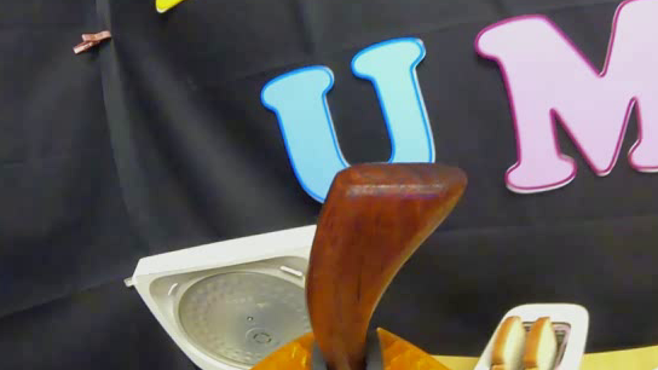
Q1. depth check: the surface at (78, 337) vs the surface at (431, 248), which is farther
A1. the surface at (78, 337)

Q2. Does the gap between the lens and the surface at (356, 128) exceed 51 inches? Write 1 for yes and 0 for no.
A2. 0

Q3. If you measured straight from the surface at (444, 331) to the surface at (283, 1) with a ruler, what would you get? Roughly is fine.
A3. 32 inches

Q4. The surface at (27, 59) or the surface at (283, 1): which one is nearer the camera?
A4. the surface at (283, 1)

Q5. depth of the surface at (444, 331)
Roughly is fine.
A5. 29 inches

